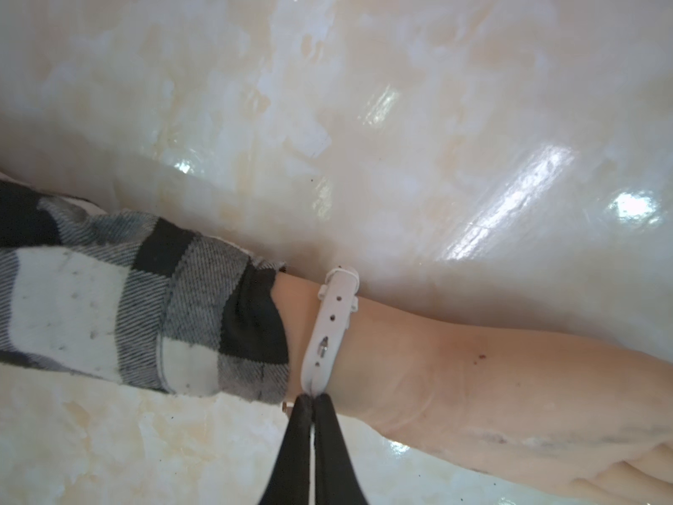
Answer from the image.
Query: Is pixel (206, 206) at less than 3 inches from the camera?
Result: nope
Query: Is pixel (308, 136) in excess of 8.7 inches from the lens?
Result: nope
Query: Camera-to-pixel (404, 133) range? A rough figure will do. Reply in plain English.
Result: The distance between the lens and pixel (404, 133) is 5 inches.
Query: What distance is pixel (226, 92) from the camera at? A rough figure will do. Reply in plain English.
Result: Pixel (226, 92) appears at a camera distance of 4 inches.
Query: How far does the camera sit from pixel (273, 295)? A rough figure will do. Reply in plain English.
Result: The camera sees pixel (273, 295) at a depth of 4 inches.
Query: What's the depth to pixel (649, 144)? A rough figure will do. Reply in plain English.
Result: The depth of pixel (649, 144) is 4 inches.
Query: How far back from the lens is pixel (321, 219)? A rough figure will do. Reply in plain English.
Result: The depth at pixel (321, 219) is 5 inches.
